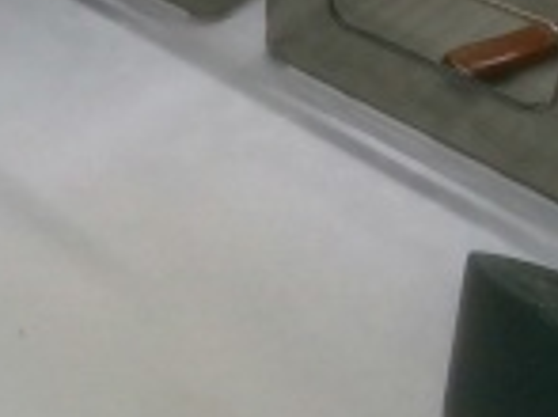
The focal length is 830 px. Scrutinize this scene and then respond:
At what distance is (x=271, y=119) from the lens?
320 millimetres

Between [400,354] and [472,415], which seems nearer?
[472,415]

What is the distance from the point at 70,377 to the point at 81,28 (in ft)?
0.592

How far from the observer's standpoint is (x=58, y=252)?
272 millimetres

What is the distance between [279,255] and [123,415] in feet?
0.247

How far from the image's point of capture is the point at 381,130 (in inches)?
12.48

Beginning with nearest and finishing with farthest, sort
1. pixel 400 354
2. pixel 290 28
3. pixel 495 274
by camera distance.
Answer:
pixel 495 274
pixel 400 354
pixel 290 28

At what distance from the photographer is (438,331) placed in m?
0.257

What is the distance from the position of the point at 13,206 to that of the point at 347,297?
4.73 inches

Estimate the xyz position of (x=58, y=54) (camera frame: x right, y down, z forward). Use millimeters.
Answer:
(-95, -67, 348)

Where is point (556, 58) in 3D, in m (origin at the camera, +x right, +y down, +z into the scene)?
(0.099, -0.055, 0.339)

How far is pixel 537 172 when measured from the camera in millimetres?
288

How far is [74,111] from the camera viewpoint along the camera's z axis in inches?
12.68

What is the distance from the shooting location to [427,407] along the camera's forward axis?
0.785ft

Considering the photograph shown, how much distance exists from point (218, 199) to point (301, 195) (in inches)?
1.12

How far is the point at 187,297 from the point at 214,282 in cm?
1.0

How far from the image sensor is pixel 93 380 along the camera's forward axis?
0.239 meters

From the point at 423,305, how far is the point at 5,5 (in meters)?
0.237

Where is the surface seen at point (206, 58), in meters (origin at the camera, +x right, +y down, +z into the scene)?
(-0.031, -0.062, 0.345)

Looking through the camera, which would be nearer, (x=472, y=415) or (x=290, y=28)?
(x=472, y=415)

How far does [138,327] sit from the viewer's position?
0.829 ft

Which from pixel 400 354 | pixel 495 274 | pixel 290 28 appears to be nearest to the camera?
pixel 495 274
